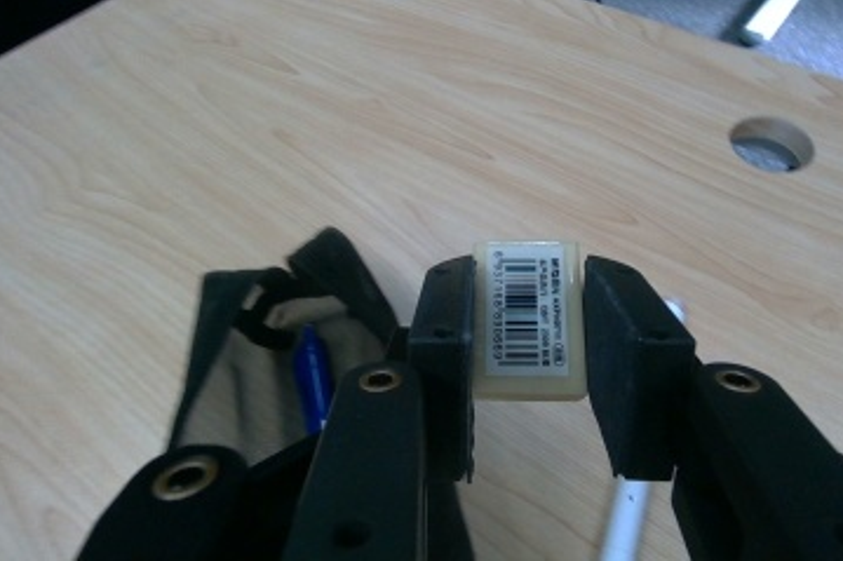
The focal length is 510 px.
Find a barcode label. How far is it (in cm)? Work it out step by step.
Position in the image: (527, 315)
Opposite edges: (487, 308), (564, 308)
Apparent size = 564 - 487 = 77 px
Physical size: about 1.6 cm
Distance = focal length * physical size / apparent size = 510 * 1.6 / 77 = 10.6 cm
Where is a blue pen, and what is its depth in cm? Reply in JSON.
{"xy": [313, 376], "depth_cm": 24.0}
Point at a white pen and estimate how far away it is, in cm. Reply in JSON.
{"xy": [625, 519], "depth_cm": 19.8}
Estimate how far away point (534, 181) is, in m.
0.311
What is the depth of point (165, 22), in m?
0.435
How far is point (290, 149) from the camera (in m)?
0.340
